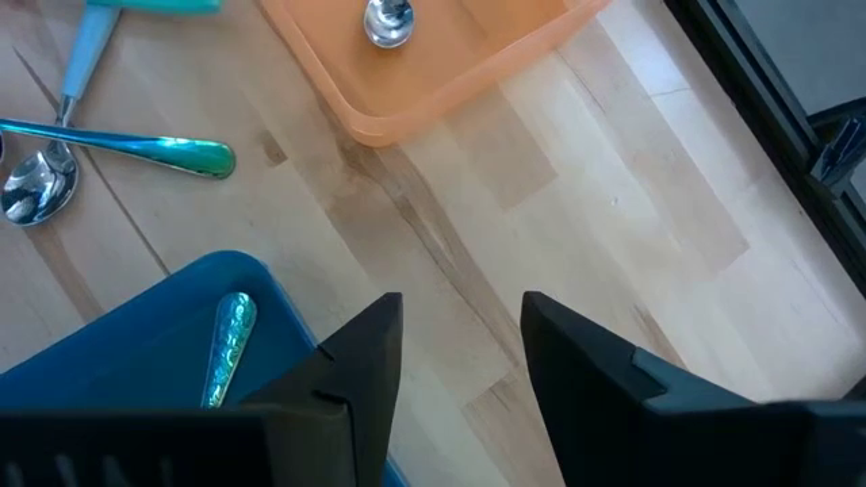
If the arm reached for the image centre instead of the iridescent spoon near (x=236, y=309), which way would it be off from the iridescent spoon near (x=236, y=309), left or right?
right
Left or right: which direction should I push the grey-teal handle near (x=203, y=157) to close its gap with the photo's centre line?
right
